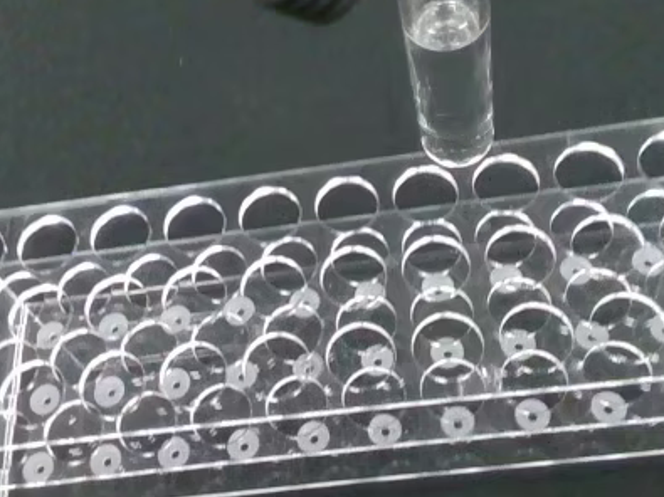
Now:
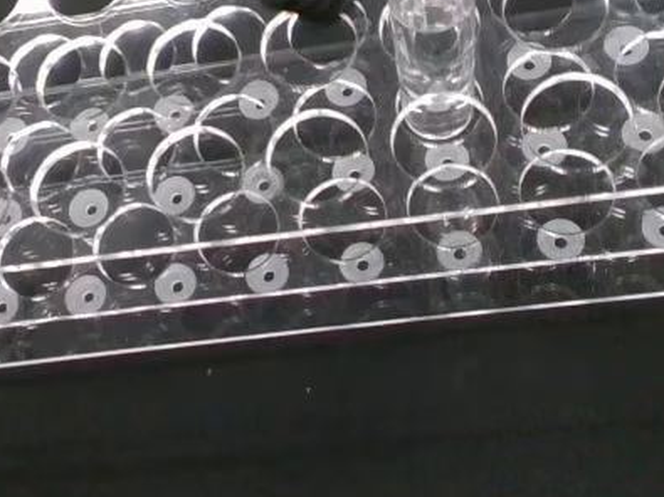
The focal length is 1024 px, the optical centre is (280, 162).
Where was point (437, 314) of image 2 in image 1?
[441, 471]
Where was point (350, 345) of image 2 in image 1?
[376, 494]
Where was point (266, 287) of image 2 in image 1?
[312, 448]
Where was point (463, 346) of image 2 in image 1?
[462, 496]
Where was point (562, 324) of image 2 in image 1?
[535, 480]
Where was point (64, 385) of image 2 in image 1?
out of view
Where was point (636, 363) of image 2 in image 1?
out of view
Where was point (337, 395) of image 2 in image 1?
out of view
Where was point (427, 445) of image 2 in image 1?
out of view
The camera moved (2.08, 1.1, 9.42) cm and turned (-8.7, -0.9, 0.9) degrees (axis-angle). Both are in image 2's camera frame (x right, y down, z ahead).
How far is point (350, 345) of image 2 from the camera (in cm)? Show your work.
In image 1: (376, 494)
Lens distortion: small
With the camera's turn undone = (376, 494) rotated by (8.7, 0.9, -0.9) degrees = (392, 328)
Disparity in x = 392 - 350 = 42 px
Pixels from centre = 392 - 280 = 112 px
Depth = (focal length * move right - pixels from centre * move ahead) / disparity = (1024 * 2.08 - 112 * 9.42) / 42 = (2129.92 - 1055.04) / 42 = 1074.88 / 42 = 25.6 cm
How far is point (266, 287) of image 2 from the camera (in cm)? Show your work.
In image 1: (312, 448)
Lens distortion: small
With the camera's turn undone = (312, 448) rotated by (8.7, 0.9, -0.9) degrees = (330, 285)
Disparity in x = 330 - 266 = 64 px
Pixels from centre = 330 - 280 = 50 px
Depth = (focal length * move right - pixels from centre * move ahead) / disparity = (1024 * 2.08 - 50 * 9.42) / 64 = (2129.92 - 471) / 64 = 1658.92 / 64 = 25.9 cm
